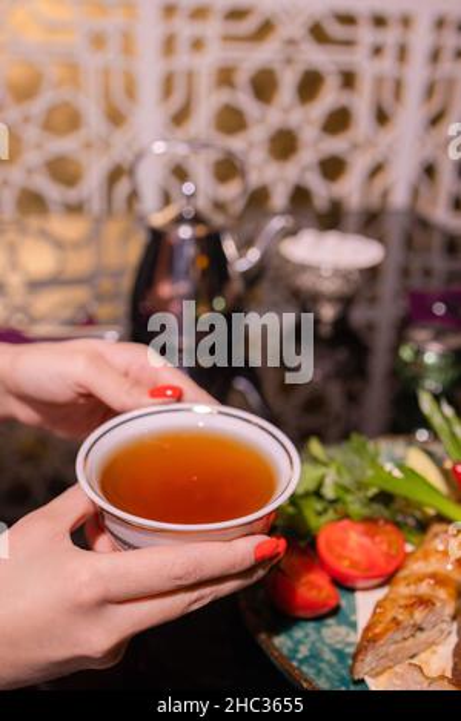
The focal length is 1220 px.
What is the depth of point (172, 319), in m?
0.96
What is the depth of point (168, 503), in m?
0.61
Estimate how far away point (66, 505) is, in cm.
61.4
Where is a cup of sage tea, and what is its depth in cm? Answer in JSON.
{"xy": [186, 474], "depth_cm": 64.4}
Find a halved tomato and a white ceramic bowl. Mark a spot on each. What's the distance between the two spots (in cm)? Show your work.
Halved tomato: at (360, 551), depth ≈ 73.7 cm
White ceramic bowl: at (185, 421), depth ≈ 67.3 cm
Gap in the image plane ≈ 13.2 cm
Depth gap = 73.7 - 67.3 = 6.4 cm
Distance = √(gap in the image plane² + depth gap²) = √(13.2² + 6.4²) = 14.7 cm
